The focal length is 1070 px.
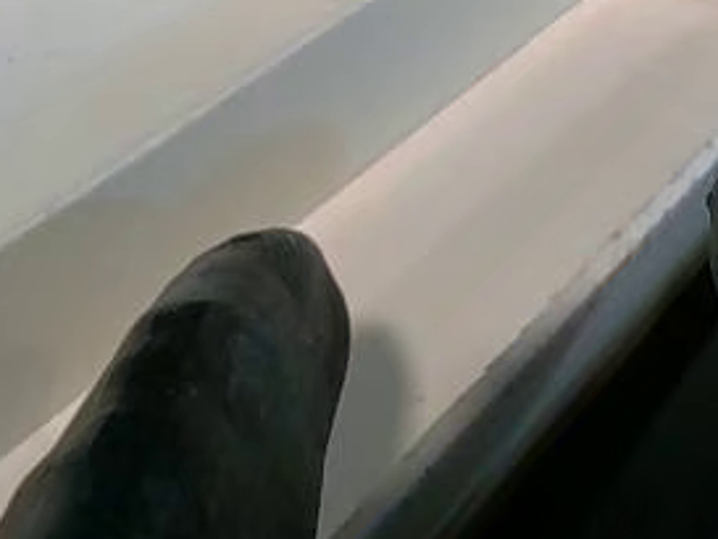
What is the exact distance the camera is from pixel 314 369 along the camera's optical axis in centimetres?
8.7

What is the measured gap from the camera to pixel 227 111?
0.14m

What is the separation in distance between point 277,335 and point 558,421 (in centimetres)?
5.5

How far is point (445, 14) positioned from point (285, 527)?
0.351ft

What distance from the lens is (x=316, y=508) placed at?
0.09 m

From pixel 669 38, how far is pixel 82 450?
136mm

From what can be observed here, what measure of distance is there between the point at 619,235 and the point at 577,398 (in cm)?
2.3

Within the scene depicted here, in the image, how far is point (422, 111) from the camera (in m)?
0.17

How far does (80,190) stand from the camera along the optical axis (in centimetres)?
13.1

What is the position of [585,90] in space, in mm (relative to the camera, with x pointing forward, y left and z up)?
(168, -37, 29)

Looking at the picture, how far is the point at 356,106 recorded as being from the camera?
15.7 centimetres

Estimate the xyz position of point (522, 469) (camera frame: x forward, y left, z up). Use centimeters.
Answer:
(12.5, -1.9, -2.2)

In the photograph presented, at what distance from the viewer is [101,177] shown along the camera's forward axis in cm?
13.3

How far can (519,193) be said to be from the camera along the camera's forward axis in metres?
0.15

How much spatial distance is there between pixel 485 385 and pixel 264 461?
4.7 cm

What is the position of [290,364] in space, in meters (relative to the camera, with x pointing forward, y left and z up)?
(0.083, 0.005, -0.007)

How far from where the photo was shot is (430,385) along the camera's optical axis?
0.12m

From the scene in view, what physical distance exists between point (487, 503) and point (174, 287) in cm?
4.9
